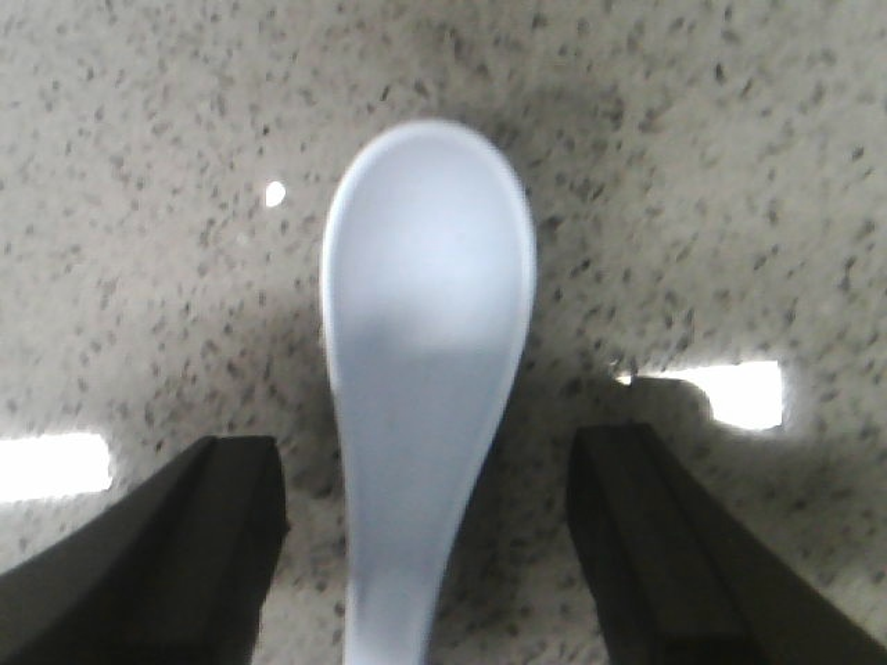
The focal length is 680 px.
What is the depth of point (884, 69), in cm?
11.6
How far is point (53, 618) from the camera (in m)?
0.062
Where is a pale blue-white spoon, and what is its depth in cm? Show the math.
Pixel: (431, 319)
Opposite edges: (331, 392), (510, 392)
Size in pixels = 510 − 331 = 179 px
Physical size ≈ 3.1 cm
Depth = focal length × physical size / size in pixels = 680 × 3.1 / 179 = 11.8 cm
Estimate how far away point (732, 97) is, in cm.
12.0
